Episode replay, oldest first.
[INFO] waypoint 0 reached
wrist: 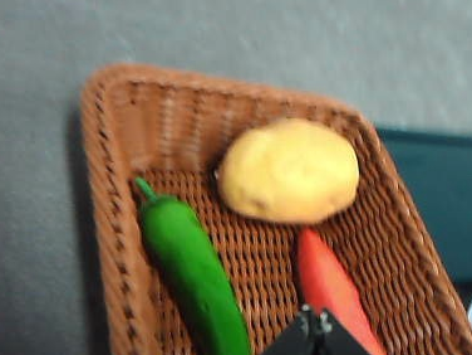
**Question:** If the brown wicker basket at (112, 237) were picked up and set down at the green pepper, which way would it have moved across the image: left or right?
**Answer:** right

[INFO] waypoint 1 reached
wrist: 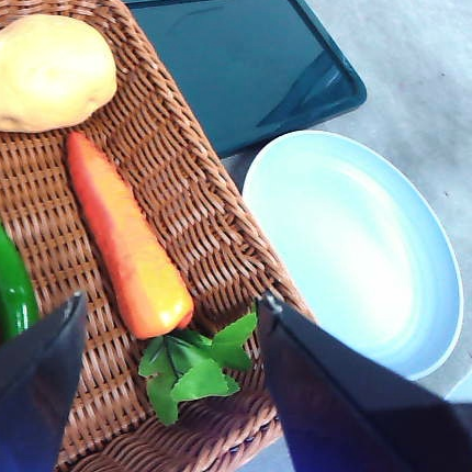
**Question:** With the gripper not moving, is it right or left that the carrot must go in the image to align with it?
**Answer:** right

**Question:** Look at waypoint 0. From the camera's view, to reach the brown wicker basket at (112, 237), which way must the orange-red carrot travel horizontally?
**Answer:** left

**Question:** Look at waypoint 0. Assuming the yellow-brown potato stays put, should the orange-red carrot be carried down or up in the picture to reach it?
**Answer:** up

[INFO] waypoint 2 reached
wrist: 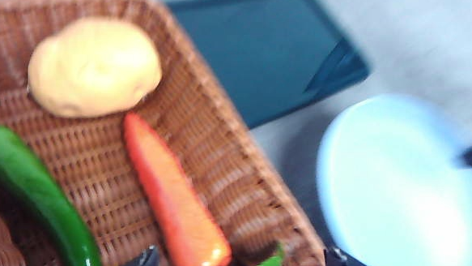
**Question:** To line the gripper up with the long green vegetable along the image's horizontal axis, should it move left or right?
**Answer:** left

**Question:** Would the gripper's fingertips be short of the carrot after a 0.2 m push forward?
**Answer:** nope

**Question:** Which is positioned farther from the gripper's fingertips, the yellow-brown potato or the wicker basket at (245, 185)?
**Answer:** the yellow-brown potato

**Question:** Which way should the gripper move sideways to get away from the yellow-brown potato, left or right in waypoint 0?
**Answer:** right

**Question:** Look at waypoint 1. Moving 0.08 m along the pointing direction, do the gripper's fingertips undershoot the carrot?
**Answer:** yep

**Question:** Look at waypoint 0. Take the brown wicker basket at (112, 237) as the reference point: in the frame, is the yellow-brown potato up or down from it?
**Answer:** up

